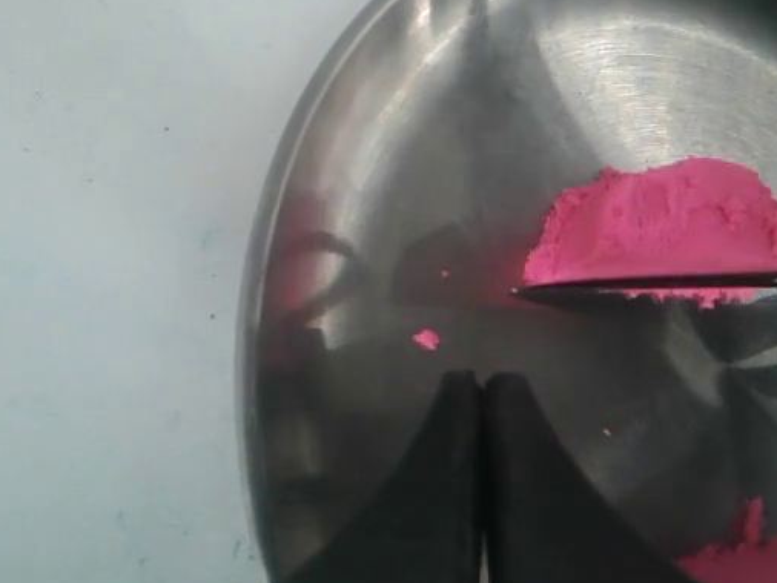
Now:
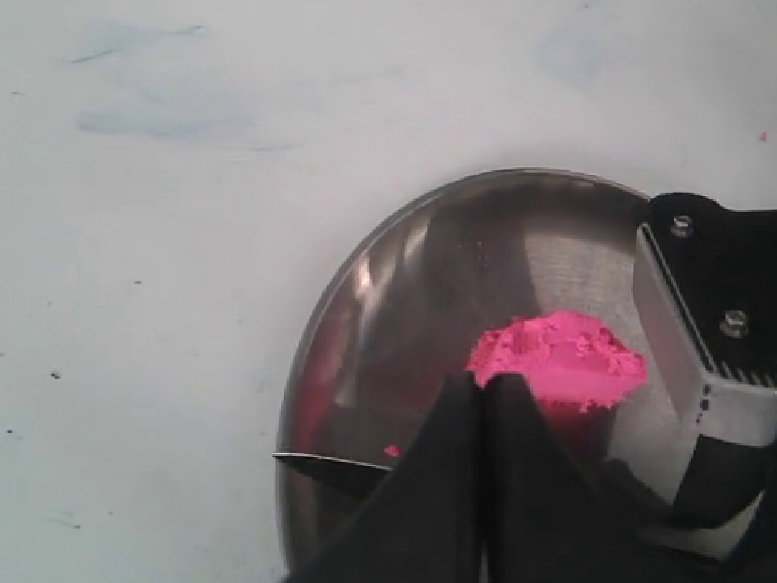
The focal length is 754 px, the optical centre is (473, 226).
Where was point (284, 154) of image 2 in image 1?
out of view
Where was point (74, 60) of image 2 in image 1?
out of view
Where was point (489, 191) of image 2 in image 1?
out of view
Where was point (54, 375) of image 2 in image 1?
out of view
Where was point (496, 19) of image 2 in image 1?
out of view
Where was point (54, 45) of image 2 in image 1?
out of view
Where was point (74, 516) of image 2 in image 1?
out of view
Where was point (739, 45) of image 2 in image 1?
out of view
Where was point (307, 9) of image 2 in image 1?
out of view
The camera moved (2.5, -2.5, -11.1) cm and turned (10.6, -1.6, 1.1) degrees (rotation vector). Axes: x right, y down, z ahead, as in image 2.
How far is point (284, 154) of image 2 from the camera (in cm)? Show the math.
In image 1: out of view, so can't triangulate
Depth by eye: about 33.3 cm
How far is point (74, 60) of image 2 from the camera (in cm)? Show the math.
In image 1: out of view, so can't triangulate
Depth by eye: about 31.5 cm
